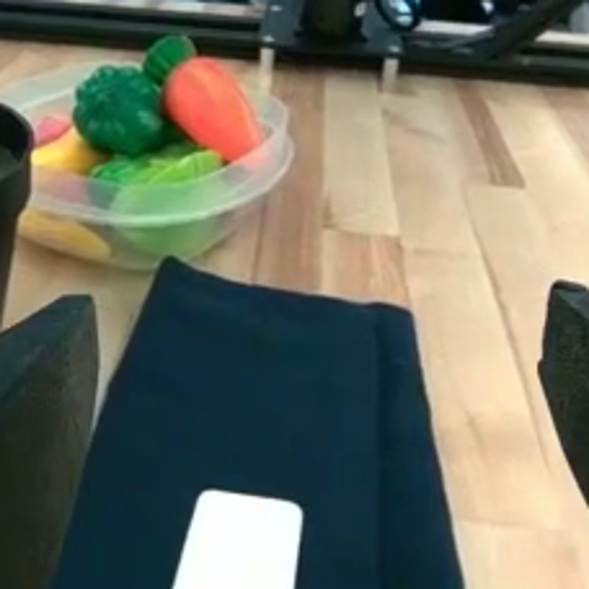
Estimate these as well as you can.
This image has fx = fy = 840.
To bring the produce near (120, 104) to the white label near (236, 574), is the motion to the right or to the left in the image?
Right
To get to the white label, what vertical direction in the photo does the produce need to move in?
Down
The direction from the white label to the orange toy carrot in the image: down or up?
Up
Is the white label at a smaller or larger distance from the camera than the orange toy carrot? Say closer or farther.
Closer
